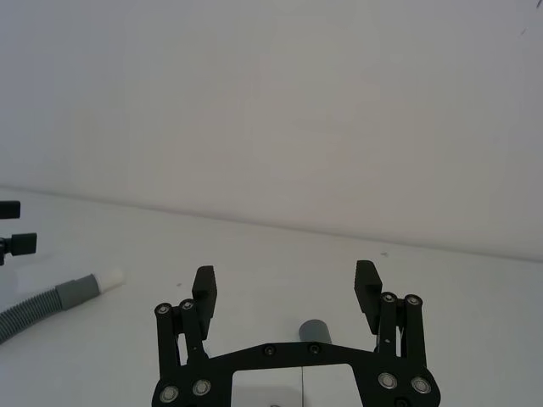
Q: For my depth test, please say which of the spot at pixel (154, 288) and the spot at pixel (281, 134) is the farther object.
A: The spot at pixel (281, 134)
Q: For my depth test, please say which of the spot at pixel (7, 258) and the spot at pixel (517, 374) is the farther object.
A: The spot at pixel (7, 258)
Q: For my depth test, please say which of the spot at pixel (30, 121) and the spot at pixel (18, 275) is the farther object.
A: The spot at pixel (30, 121)
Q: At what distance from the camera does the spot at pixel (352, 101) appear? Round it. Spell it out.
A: Forty-one centimetres
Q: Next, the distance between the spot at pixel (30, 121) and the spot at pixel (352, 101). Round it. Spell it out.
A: Forty-eight centimetres
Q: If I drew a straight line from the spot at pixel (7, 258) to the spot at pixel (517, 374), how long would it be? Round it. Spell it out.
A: Fifty-seven centimetres
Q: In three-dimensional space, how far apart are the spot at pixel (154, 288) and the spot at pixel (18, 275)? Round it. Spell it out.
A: Sixteen centimetres
